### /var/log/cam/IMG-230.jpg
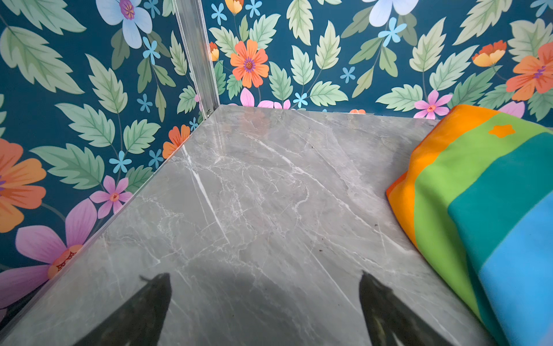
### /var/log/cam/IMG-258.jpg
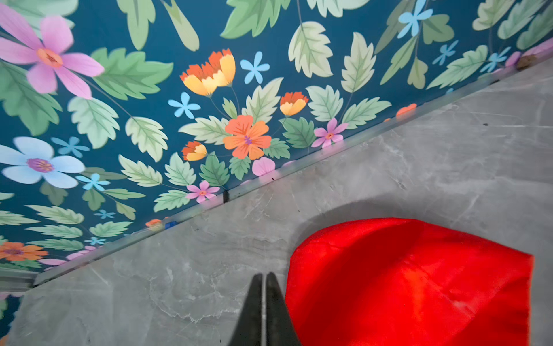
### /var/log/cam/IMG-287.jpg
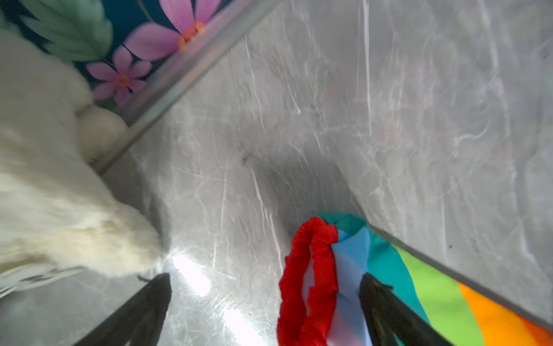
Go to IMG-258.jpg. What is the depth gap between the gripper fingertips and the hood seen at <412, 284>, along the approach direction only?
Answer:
Around 37 mm.
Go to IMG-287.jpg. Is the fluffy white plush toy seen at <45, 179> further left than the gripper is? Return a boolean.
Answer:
True
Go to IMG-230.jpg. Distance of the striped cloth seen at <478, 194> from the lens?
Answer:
Around 163 mm.
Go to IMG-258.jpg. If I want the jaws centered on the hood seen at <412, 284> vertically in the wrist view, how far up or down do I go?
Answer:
Down: 54 mm.
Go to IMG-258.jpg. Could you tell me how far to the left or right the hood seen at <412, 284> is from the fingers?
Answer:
Right: 114 mm.
